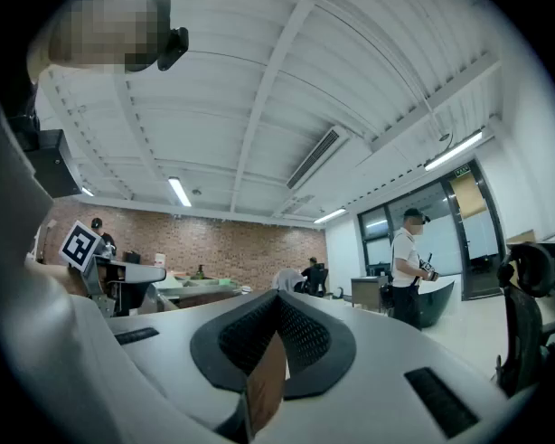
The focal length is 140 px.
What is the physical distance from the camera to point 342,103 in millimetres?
1632

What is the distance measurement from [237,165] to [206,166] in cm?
78.5

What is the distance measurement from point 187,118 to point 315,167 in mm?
2539

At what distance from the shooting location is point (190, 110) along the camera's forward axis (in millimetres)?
1585

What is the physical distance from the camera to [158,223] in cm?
400.8

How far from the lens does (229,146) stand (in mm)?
2464

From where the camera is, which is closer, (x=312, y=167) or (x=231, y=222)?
(x=312, y=167)

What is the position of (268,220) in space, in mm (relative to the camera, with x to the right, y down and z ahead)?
(-373, -77, 5824)

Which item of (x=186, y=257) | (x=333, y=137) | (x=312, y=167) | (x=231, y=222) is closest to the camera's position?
(x=333, y=137)

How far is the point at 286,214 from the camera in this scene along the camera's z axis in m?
5.59

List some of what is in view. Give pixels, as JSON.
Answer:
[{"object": "brown strip", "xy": [260, 388]}]

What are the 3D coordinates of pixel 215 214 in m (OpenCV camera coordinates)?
(-2.412, -0.280, 4.982)

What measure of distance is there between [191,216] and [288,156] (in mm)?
4147

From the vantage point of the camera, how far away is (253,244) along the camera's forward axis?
538.8 centimetres

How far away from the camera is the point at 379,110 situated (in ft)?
5.39

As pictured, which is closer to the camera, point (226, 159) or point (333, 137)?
point (333, 137)

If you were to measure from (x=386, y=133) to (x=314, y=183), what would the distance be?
75.43 inches

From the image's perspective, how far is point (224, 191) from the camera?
13.677 feet
